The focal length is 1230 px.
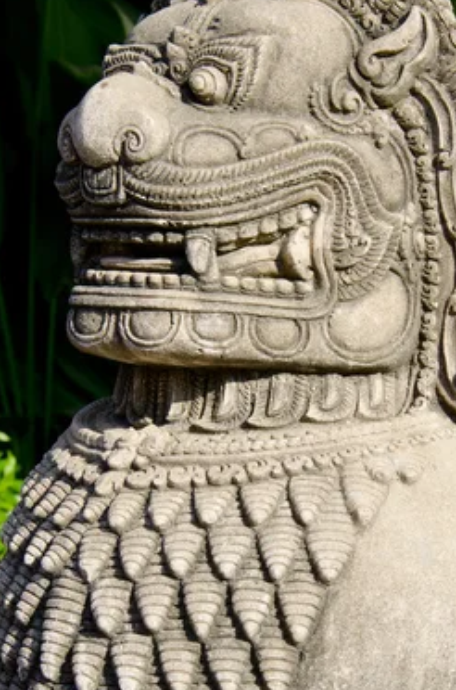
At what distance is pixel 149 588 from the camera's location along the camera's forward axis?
4.37 ft

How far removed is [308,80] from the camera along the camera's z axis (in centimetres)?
142

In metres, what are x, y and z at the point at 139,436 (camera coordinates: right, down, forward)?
(-0.10, 0.11, 1.44)

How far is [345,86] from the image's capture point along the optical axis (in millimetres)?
1426

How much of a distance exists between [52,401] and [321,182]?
8.74 feet

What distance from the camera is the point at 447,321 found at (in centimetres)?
150

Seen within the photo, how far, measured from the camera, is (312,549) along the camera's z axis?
4.33ft

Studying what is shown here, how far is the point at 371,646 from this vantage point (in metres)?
1.31

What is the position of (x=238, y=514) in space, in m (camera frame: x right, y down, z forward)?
(0.01, 0.19, 1.35)

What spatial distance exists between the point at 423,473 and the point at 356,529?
122 millimetres

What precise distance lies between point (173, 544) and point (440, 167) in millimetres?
544

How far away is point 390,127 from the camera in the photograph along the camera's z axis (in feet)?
4.75

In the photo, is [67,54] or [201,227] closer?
[201,227]

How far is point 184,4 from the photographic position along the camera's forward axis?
1505mm

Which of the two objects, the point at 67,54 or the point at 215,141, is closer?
the point at 215,141

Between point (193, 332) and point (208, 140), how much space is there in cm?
22

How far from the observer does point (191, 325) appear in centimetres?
137

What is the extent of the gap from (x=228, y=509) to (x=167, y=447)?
0.11 m

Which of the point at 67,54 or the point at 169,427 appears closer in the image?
the point at 169,427

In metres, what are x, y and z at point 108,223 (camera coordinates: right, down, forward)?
(-0.14, -0.14, 1.42)

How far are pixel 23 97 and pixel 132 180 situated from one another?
103 inches
